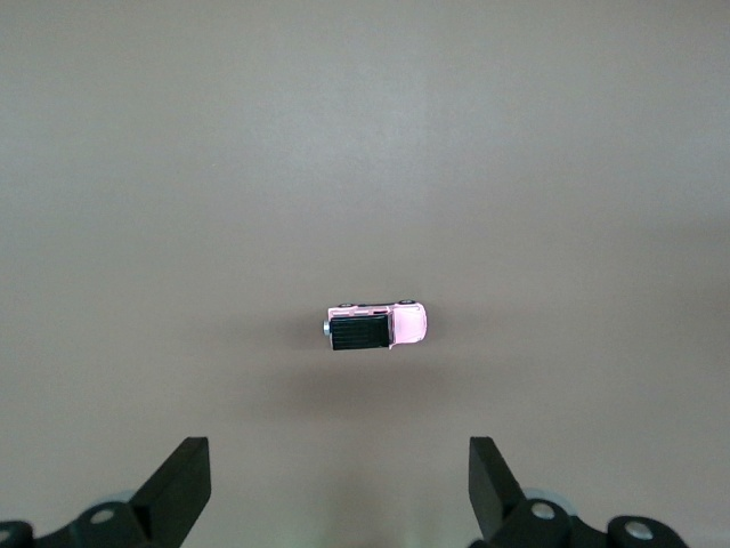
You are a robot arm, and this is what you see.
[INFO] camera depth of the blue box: No blue box visible
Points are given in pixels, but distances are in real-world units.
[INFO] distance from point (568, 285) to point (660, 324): 13.9 cm
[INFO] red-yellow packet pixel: Not visible
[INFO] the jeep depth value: 54.0 cm
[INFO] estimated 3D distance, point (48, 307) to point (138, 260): 14.3 cm
